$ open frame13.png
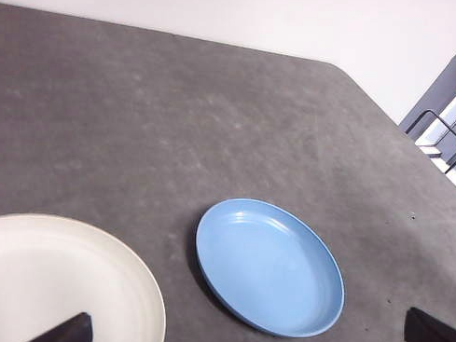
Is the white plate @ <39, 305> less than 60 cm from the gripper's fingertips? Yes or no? Yes
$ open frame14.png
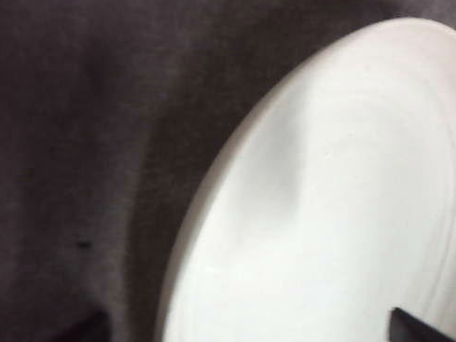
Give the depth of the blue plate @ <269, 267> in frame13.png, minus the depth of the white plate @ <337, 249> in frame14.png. 34.1 cm
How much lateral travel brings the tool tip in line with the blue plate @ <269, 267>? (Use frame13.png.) Right 2.2 cm
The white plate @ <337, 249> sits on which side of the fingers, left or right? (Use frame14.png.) Right
